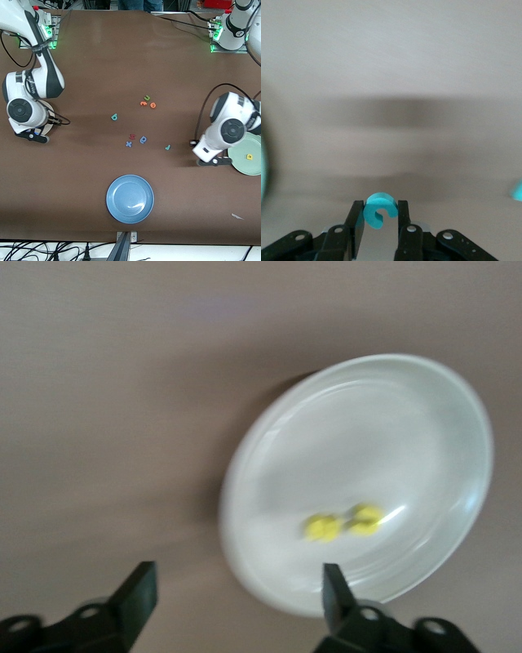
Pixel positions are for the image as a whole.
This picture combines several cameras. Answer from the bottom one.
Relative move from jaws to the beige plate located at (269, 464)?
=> Right 0.6 inches, up 2.0 inches, forward 2.1 inches
